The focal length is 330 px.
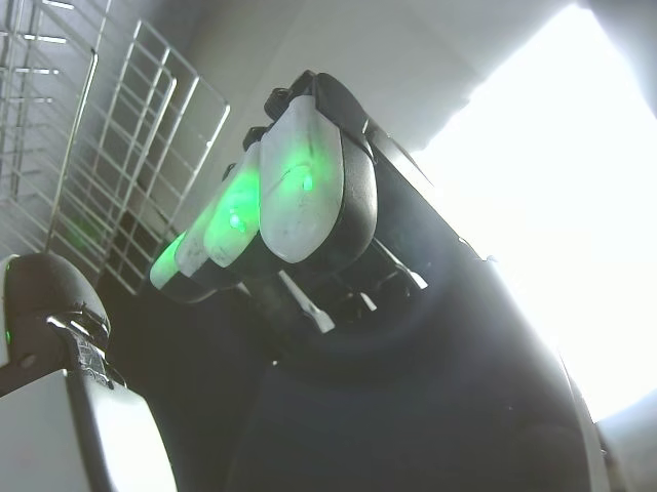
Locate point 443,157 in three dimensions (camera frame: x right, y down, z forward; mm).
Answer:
(110, -112, 382)

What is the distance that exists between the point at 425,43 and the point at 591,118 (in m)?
0.19

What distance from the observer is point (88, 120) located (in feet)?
1.06

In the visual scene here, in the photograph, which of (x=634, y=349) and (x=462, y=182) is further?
(x=634, y=349)

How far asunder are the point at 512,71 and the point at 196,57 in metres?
0.34

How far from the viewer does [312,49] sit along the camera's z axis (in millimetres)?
356

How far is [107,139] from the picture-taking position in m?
0.36

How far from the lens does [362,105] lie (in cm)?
37.1

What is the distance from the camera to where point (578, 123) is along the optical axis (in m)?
0.34

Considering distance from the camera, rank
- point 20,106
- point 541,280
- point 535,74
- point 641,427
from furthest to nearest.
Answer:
point 641,427 > point 541,280 > point 535,74 > point 20,106

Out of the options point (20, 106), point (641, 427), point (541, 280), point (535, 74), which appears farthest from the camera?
point (641, 427)

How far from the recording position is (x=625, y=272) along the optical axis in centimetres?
42.2

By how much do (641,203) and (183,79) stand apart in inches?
21.38

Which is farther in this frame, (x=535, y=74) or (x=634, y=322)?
(x=634, y=322)

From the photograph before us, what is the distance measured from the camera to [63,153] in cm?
32.5

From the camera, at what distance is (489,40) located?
1.065ft

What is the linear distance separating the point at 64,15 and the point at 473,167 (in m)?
0.39

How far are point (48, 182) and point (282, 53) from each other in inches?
11.08

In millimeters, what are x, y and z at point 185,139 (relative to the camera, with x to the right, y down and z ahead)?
(-206, -147, 422)

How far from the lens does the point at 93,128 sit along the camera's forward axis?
332 millimetres

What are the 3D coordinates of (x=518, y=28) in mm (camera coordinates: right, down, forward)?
(165, -219, 316)

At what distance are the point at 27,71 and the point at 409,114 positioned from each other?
0.34 metres

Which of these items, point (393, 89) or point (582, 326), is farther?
point (582, 326)
